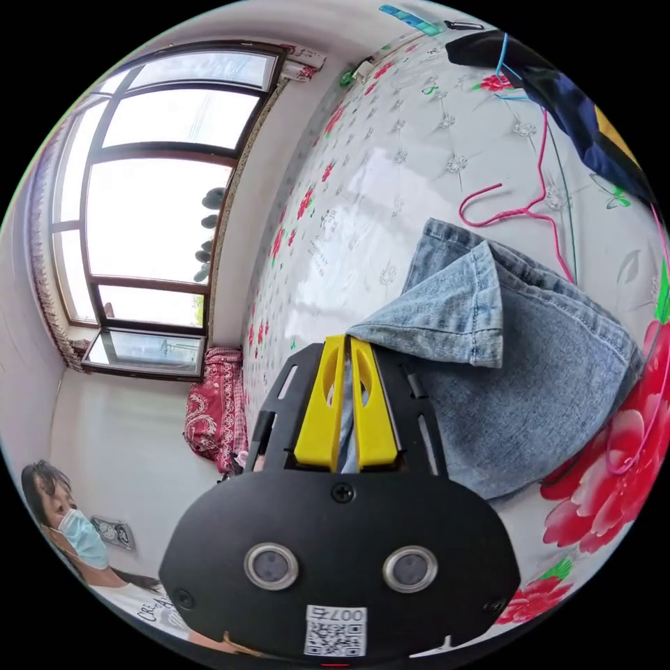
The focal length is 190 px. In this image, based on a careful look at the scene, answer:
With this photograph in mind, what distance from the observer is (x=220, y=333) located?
1.615 metres

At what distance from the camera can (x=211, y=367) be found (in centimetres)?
156.7

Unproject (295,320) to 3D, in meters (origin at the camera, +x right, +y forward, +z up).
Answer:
(-0.115, 0.540, 0.063)

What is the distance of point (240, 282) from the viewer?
4.371 feet

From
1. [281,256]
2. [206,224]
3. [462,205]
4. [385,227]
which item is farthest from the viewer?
[206,224]

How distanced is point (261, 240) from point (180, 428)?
184.9cm

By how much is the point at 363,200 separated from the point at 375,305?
21.9 cm

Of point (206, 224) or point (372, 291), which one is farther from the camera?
point (206, 224)

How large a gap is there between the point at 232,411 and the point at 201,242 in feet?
4.504

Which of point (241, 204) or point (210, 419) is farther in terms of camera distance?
point (210, 419)

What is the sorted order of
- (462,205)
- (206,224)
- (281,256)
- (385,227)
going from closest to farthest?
(462,205) → (385,227) → (281,256) → (206,224)

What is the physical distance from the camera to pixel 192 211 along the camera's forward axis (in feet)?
3.290

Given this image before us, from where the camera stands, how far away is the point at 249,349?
1329 mm

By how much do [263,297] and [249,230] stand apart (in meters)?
0.505

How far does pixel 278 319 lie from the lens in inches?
27.48

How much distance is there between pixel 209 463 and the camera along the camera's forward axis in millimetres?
1360

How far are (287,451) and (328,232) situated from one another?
18.22 inches

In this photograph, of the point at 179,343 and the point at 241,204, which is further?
the point at 179,343

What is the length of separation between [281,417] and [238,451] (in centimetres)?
159.1

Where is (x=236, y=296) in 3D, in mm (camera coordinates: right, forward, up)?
(-794, 1410, 363)

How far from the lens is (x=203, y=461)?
134.5 cm

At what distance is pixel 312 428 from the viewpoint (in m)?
0.068

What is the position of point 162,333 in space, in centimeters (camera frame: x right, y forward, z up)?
(-179.0, 155.3, 10.0)
